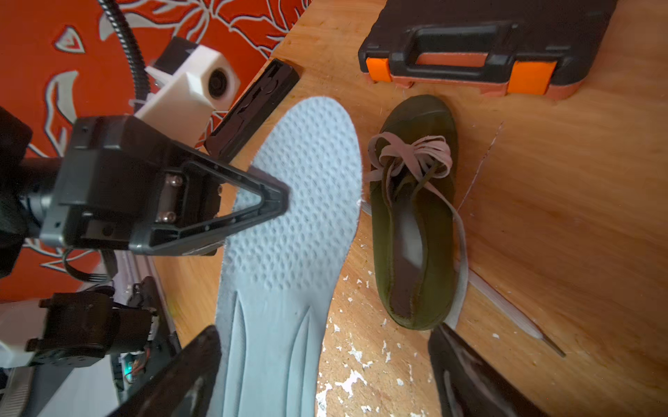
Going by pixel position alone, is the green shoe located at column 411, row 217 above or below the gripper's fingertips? The green shoe located at column 411, row 217 appears above the gripper's fingertips in the photo.
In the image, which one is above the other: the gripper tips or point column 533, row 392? The gripper tips appear above point column 533, row 392 in the image.
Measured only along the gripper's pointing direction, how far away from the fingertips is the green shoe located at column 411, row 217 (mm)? Estimated 145 millimetres.
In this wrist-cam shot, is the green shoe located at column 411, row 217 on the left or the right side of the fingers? Right, judging by the image.
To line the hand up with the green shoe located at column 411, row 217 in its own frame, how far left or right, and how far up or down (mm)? You'd move 84 millimetres right and 30 millimetres down.
